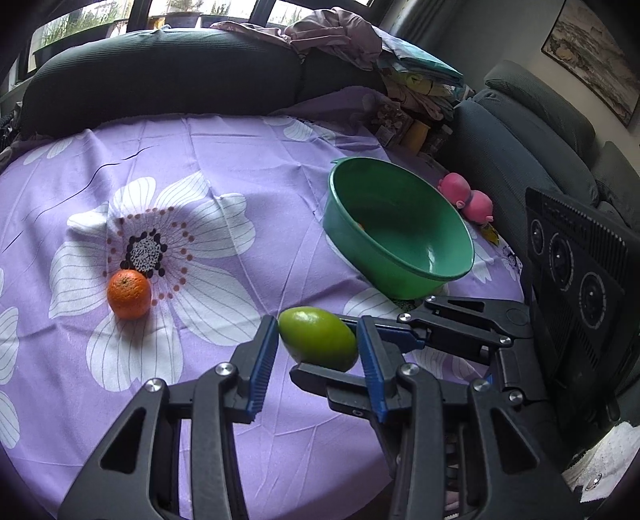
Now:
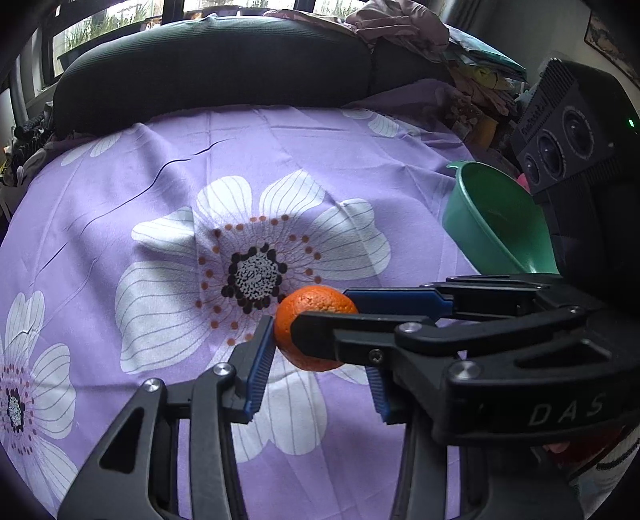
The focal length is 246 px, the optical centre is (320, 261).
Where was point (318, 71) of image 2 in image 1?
[246, 82]
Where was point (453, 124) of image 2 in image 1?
[377, 129]
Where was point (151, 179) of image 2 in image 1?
[89, 179]
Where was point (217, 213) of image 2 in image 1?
[125, 206]
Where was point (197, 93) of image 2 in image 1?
[138, 103]
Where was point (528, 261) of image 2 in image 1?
[427, 248]
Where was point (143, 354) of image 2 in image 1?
[61, 304]
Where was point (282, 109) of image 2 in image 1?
[207, 118]
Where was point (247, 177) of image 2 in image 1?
[156, 178]
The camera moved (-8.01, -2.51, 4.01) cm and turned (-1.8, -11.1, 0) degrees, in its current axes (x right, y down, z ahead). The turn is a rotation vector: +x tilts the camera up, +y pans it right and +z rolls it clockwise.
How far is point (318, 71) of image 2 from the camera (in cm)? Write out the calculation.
Match in image 1: (246, 82)
Lens distortion: too large to triangulate
Depth ≈ 40.8 cm
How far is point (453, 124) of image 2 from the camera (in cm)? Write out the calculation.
Match in image 1: (377, 129)
Lens distortion: too large to triangulate
Depth ≈ 50.8 cm
